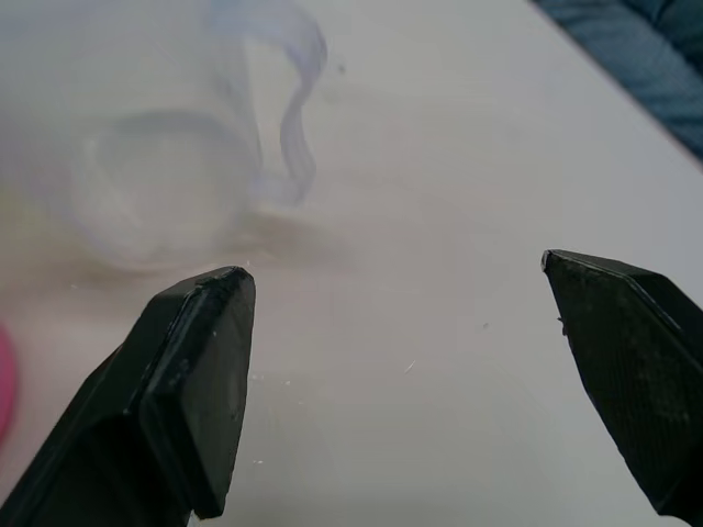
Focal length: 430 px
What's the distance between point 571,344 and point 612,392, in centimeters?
~1.6 centimeters
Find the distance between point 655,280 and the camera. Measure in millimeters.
I'd estimate 70 millimeters.
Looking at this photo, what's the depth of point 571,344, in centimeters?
Roughly 9.1 centimeters from the viewpoint.
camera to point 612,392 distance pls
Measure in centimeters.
It's 7.7 centimeters away.
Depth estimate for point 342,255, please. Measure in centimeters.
About 17.0 centimeters.
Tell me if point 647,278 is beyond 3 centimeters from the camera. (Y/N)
Y
